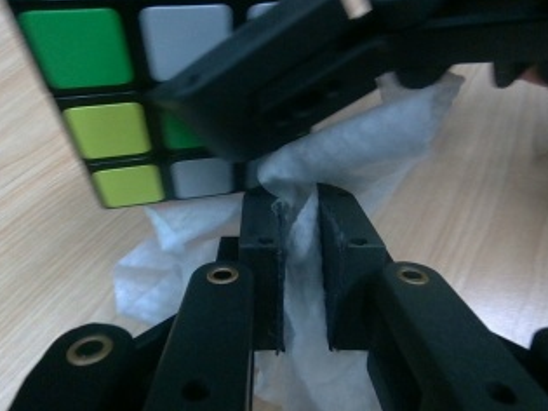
As far as I can tell, the spot at (173, 58) is 6.8 centimeters from the camera.
The camera sees the spot at (503, 253) at a depth of 15.8 centimeters.
Looking through the camera, the spot at (404, 298) is about 6.3 centimeters away.
Measured in 3D, the distance from the spot at (173, 58) to the spot at (115, 199) is 4.2 centimeters.
